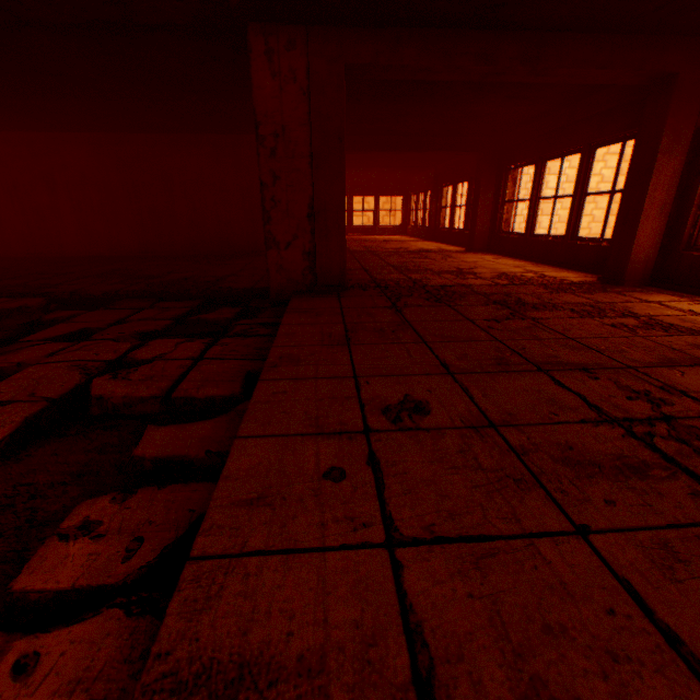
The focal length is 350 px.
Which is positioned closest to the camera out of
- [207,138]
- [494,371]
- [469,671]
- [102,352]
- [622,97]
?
[469,671]

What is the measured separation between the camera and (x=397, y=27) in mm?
3521

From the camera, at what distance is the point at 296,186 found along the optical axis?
13.0 ft

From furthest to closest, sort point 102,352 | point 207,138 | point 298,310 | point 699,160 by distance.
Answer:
1. point 207,138
2. point 699,160
3. point 298,310
4. point 102,352

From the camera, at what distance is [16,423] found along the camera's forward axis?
5.60 feet

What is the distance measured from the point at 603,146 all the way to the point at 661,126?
1720 mm

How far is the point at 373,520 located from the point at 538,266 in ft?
22.5

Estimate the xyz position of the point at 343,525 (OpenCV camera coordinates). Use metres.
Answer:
(-0.02, 0.52, 1.04)

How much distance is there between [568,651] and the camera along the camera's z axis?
2.41 ft

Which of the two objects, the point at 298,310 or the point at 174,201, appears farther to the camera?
the point at 174,201

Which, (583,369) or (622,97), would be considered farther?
(622,97)

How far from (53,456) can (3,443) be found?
0.78 ft

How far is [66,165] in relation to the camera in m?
8.00

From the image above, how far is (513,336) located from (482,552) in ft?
6.79

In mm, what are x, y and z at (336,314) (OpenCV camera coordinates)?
(-130, -338, 3328)

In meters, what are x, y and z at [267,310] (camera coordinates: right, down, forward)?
(-0.92, -0.45, 3.90)

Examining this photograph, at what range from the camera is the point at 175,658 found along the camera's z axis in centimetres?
72

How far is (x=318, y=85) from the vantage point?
3.66 metres

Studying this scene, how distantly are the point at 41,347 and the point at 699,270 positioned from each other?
6.77 m

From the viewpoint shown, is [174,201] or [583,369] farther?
[174,201]

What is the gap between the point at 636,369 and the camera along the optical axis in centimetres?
210

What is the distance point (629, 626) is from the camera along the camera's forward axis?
2.56ft

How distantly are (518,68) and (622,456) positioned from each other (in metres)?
4.24
